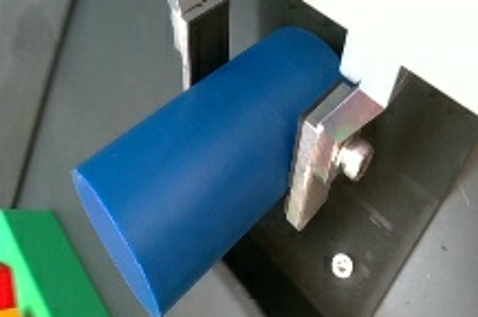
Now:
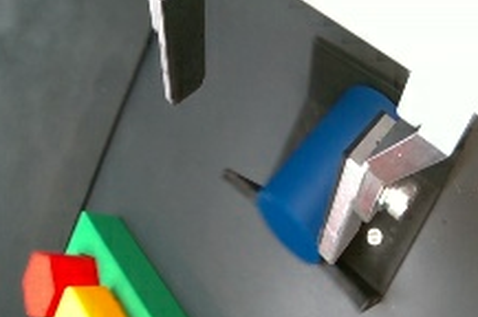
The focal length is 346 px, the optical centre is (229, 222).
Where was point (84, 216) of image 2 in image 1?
[0, 218]
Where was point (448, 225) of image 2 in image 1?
[449, 253]
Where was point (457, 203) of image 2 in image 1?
[463, 222]
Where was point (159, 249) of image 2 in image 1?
[93, 254]
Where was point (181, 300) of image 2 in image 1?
out of view
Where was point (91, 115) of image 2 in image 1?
[13, 87]
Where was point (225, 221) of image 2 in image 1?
hidden
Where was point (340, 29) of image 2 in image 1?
out of view
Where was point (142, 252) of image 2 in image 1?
[75, 255]
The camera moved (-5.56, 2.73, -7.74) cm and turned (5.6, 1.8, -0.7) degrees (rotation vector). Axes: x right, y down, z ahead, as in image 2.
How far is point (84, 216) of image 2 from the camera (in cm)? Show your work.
Match in image 1: (0, 218)
Lens distortion: small
Without the rotation = (0, 218) rotated by (-5.6, -1.8, 0.7) degrees = (-17, 249)
Shift in x = -17 − 84 = -101 px
Pixels from centre = -17 − 229 = -246 px
Depth = (focal length × move right − pixels from centre × move ahead) / shift = (346 × (-5.56) − (-246) × (-7.74)) / (-101) = (-1923.76 − 1904.04) / (-101) = -3827.8 / (-101) = 37.9 cm
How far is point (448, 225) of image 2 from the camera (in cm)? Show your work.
Match in image 1: (449, 253)
Lens distortion: small, but non-square pixels can throw off triangulation
Depth ≈ 24.5 cm
